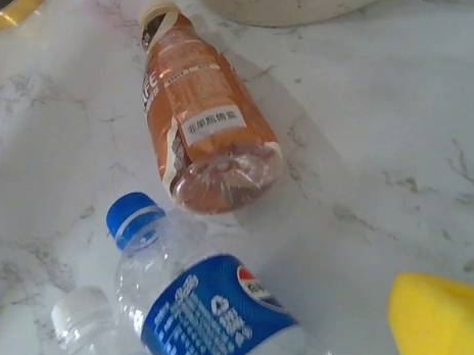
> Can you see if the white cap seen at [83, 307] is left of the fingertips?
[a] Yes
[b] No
a
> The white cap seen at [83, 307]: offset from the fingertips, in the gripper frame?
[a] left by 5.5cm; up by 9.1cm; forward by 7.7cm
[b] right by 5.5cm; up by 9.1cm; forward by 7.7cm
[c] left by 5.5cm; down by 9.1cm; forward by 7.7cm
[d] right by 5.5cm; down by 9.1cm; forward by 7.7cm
c
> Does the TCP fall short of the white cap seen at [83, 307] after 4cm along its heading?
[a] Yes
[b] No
a
